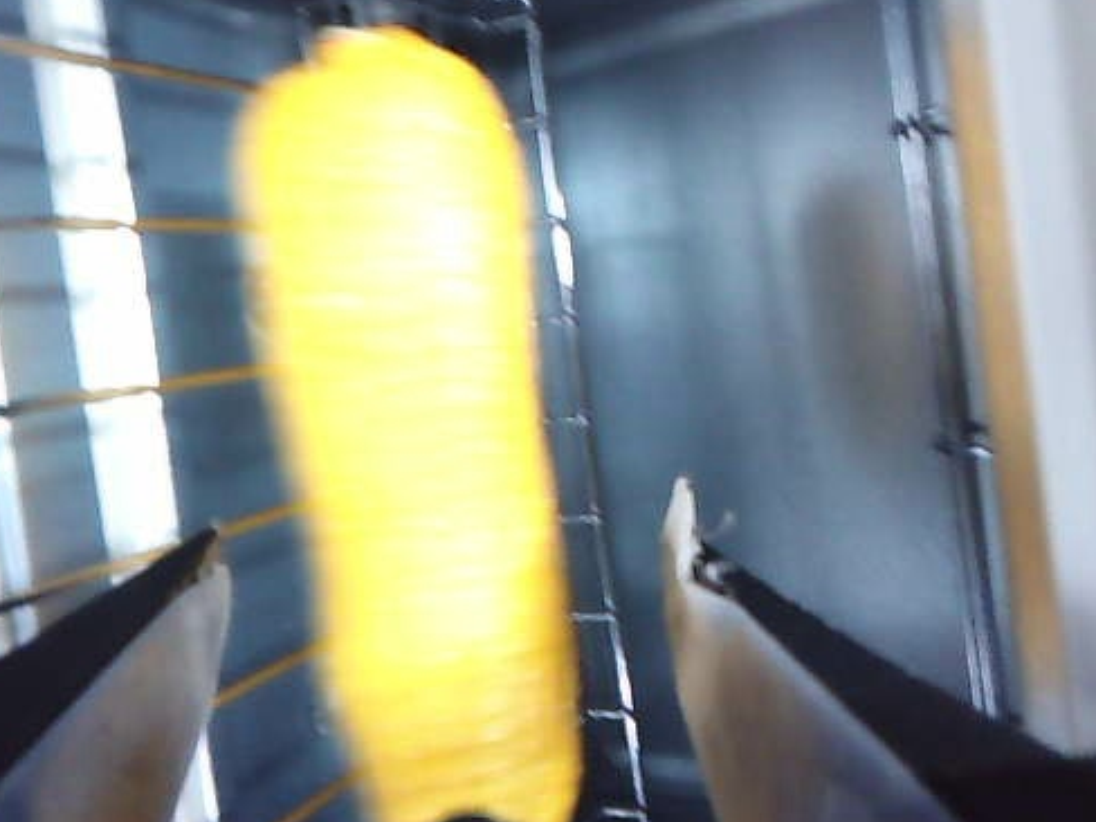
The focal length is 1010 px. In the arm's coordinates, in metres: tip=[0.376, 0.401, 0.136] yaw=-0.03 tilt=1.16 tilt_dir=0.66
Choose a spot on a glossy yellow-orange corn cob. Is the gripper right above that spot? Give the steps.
Glossy yellow-orange corn cob: pixel (403, 434)
Where the gripper would land: (452, 556)
Offset right in the picture ≈ -0.001 m
Offset up in the picture ≈ 0.017 m
Picture right, in the arm's axes = (cos(yaw), sin(yaw)) = (cos(-0.03), sin(-0.03)) = (1.000, -0.030)
Picture up, in the arm's axes = (-sin(yaw), cos(yaw)) = (0.030, 1.000)
Move = offset right × picture right + offset up × picture up = -0.001 × (1.000, -0.030) + 0.017 × (0.030, 1.000) = (0.000, 0.017) m
Goal = tip + move = (0.376, 0.401) + (0.000, 0.017) = (0.376, 0.418) m
Length of the move = √(0.000² + 0.017²) = 0.017 m
Lined up (within 0.02 m)? 0.017 < 0.02, so yes
